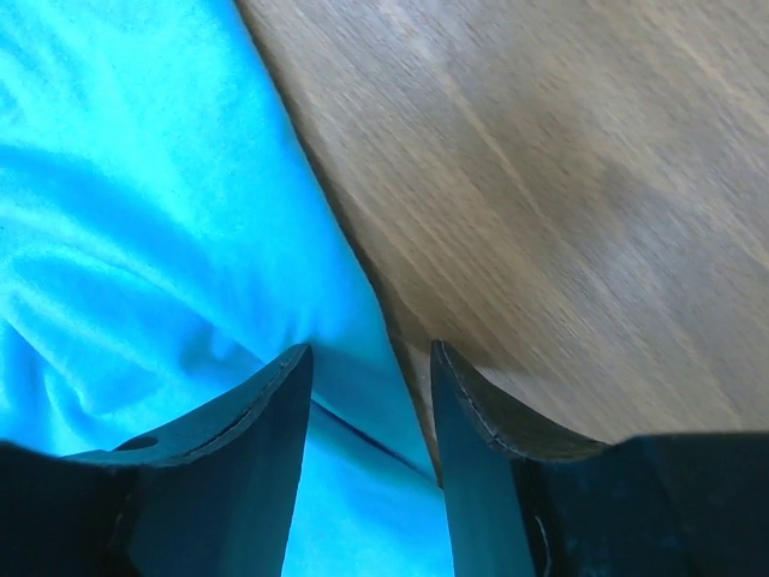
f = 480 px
Along the tool axis, the cloth at 174,251 sits beyond the tool tip by 3 centimetres.
To reach the cloth at 174,251, the hand has to go left.
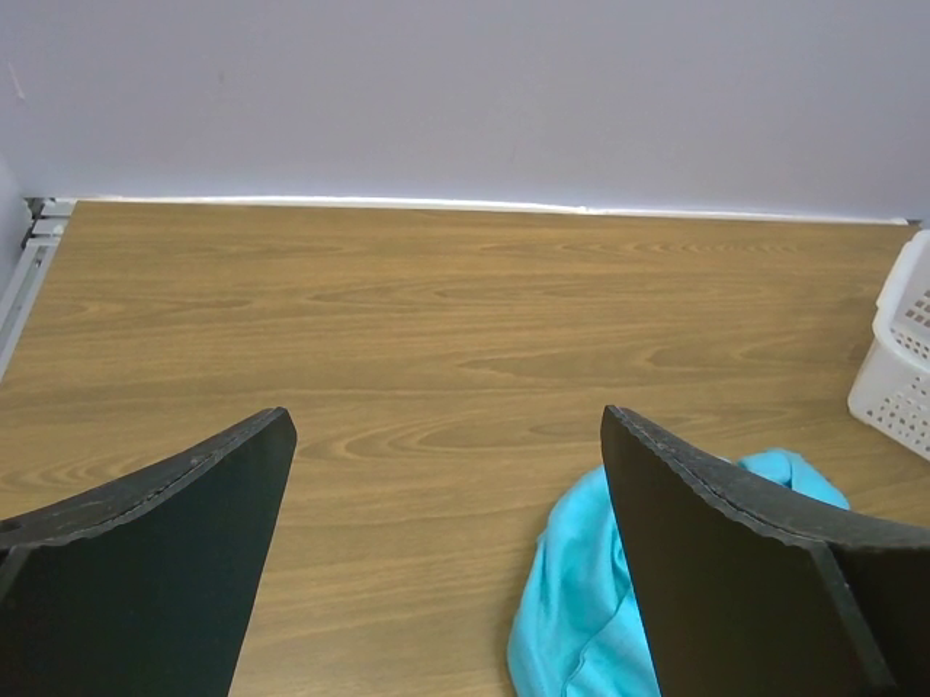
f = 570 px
To reach the cloth at 576,645, the hand has to go right.
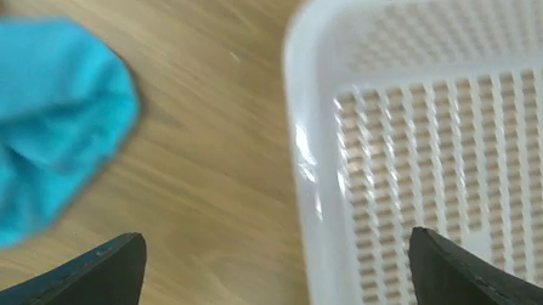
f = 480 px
To reach the cloth at 18,106, the hand has to go left.
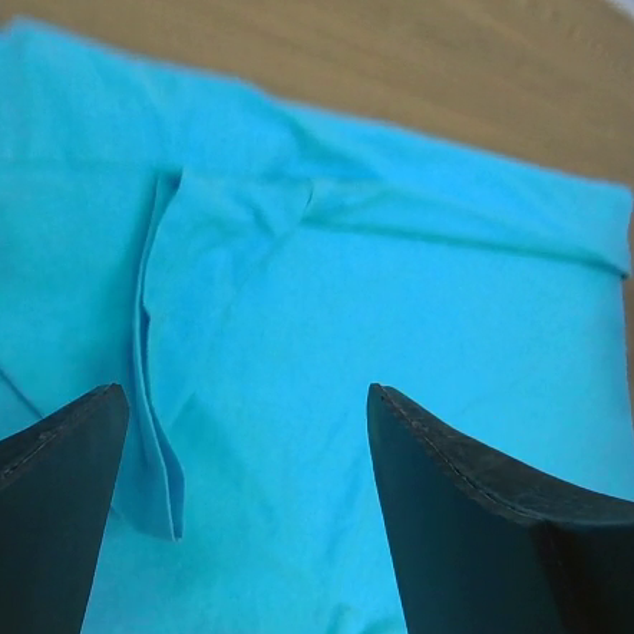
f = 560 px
To reach the cloth at 86,215, the hand has to go left.
